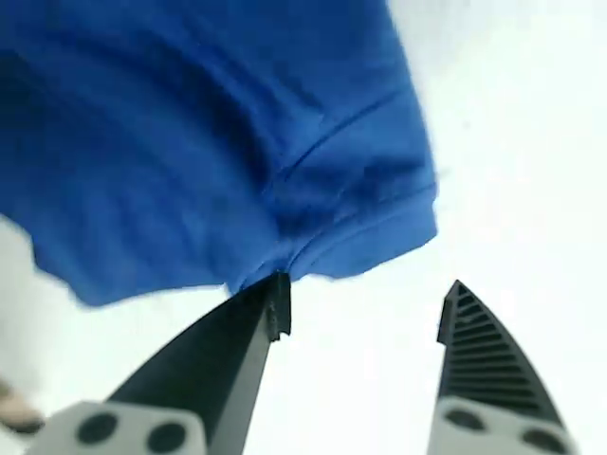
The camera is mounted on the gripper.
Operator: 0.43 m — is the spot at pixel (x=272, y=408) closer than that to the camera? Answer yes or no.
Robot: yes
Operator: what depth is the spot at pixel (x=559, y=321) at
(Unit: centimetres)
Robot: 21.8 cm
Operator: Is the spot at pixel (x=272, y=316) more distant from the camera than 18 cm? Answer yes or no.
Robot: no
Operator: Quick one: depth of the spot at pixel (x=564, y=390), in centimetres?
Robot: 23.7 cm
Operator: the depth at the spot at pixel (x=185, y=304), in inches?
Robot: 8.5 in
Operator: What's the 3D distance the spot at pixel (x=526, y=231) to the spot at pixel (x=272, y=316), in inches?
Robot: 5.3 in
